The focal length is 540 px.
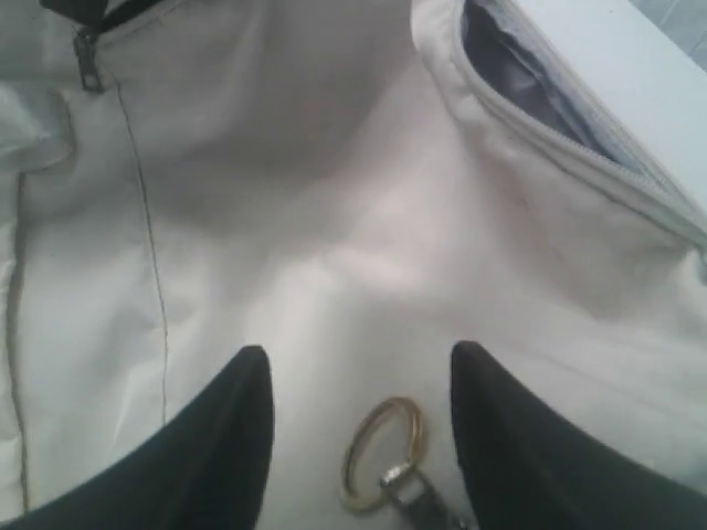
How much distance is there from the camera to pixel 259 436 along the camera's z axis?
94mm

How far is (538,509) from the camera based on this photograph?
2.41 inches

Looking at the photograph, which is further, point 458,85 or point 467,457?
point 458,85

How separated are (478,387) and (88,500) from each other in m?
0.06

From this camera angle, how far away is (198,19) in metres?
0.30

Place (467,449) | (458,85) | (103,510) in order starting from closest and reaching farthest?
1. (103,510)
2. (467,449)
3. (458,85)

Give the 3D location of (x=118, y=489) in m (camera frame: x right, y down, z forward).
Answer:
(-0.029, 0.031, 0.069)

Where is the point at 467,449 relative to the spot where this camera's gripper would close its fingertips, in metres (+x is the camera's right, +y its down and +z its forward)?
(0.018, 0.003, -0.025)

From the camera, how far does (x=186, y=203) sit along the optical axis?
0.968 feet

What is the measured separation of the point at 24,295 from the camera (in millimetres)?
266

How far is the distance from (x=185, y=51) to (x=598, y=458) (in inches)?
11.70

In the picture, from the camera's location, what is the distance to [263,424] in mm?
96

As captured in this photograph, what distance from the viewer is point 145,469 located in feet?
0.24

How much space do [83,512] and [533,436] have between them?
0.194ft

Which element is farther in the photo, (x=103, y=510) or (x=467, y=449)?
(x=467, y=449)

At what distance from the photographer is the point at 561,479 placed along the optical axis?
0.07 metres

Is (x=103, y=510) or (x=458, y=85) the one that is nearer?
(x=103, y=510)

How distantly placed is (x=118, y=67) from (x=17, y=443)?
0.20 metres

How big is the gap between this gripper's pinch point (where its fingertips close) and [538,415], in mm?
45

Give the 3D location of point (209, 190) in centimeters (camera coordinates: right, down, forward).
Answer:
(-7.9, -2.8, 29.9)

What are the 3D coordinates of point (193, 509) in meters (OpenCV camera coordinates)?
(-0.019, 0.033, 0.067)

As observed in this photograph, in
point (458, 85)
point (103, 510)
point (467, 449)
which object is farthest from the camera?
point (458, 85)

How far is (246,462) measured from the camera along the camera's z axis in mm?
86

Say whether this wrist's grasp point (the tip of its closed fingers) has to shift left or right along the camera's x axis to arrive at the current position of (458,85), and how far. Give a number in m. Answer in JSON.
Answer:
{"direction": "right", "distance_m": 0.043}

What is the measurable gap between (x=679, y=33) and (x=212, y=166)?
0.53 metres
